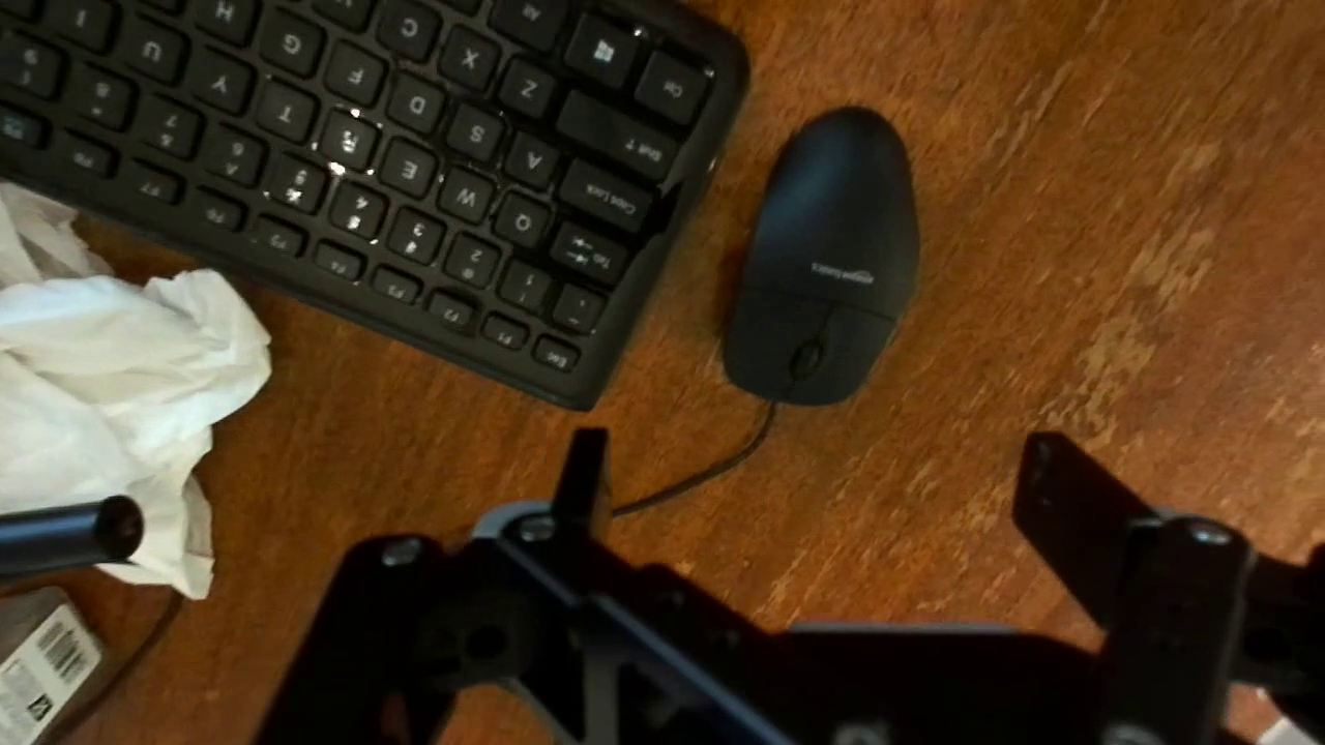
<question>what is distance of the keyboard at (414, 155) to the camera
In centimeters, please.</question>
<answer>24</answer>
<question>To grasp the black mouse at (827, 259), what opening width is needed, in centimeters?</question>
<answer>6</answer>
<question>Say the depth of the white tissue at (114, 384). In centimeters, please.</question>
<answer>26</answer>
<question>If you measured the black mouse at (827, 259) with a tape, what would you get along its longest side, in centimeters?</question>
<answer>11</answer>
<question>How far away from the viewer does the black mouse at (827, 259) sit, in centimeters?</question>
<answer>25</answer>
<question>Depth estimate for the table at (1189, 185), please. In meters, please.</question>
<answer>0.28</answer>
